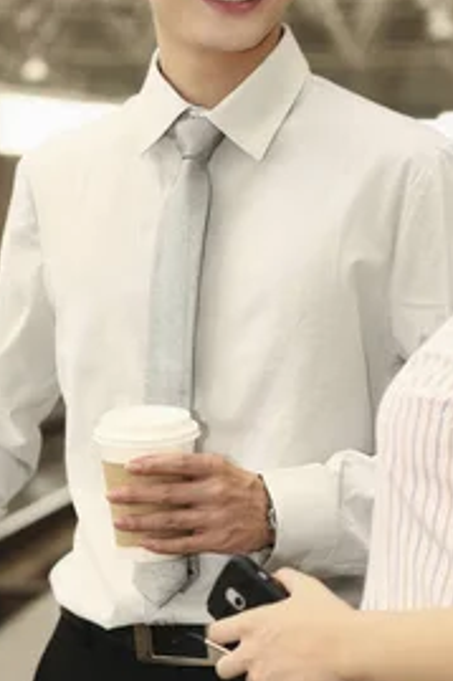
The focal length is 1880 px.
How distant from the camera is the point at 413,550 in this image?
1.54 m

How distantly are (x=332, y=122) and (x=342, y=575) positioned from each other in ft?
1.68

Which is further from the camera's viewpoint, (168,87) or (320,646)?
(168,87)

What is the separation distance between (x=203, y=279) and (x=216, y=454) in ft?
0.82

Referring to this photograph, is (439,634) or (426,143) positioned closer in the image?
(439,634)

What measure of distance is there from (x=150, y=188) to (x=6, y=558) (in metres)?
9.46

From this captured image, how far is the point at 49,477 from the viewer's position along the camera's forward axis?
16032 millimetres

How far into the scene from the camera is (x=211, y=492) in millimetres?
1868

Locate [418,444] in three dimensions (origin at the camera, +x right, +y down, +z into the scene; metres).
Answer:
(0.15, 0.08, 1.52)

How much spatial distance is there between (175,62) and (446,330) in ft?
2.48

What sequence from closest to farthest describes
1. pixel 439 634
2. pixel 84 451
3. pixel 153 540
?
pixel 439 634 < pixel 153 540 < pixel 84 451

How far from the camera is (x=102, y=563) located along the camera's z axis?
212 cm

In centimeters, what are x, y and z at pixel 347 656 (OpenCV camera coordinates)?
(10, 26, 152)

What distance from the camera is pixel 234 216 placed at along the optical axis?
7.02 ft

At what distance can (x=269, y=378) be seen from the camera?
2081 millimetres

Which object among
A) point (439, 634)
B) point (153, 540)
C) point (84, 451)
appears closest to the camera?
point (439, 634)

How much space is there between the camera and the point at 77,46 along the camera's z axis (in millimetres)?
43472

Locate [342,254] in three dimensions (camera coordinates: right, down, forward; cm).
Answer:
(13, -9, 207)

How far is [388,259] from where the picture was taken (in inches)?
82.7

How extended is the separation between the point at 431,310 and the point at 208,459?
35cm

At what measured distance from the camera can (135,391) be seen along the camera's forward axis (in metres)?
2.16

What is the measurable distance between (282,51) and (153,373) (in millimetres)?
407

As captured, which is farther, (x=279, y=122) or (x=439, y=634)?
(x=279, y=122)
